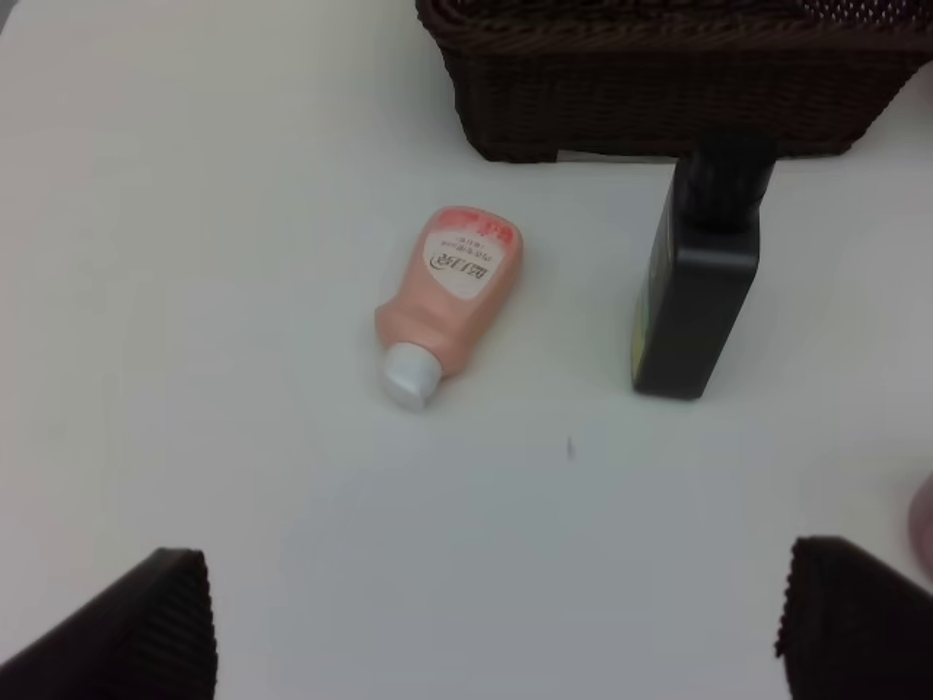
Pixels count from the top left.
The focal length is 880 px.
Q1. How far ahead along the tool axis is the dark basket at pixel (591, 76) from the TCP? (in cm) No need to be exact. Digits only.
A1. 39

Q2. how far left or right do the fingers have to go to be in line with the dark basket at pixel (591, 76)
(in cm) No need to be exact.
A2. right by 6

